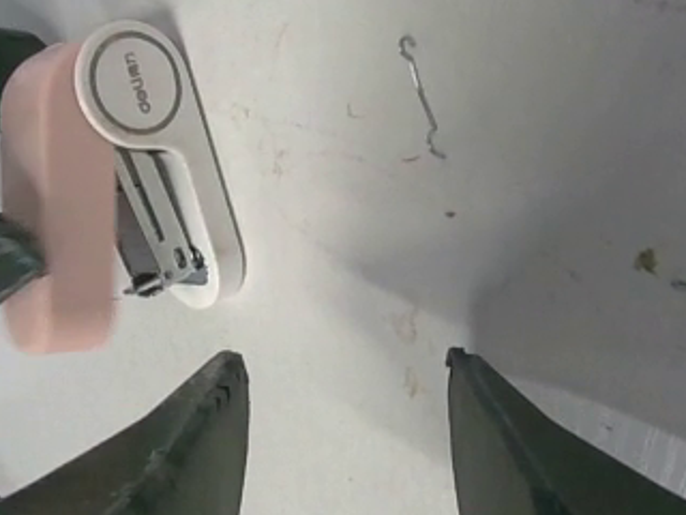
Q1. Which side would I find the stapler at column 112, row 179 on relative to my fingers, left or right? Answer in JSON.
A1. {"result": "left"}

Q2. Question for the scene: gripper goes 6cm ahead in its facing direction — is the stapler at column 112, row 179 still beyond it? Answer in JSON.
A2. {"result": false}

